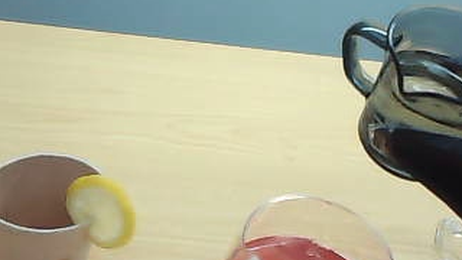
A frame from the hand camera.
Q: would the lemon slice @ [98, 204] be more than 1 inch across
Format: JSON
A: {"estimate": true}
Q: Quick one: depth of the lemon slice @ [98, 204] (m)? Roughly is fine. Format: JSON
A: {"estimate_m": 0.39}
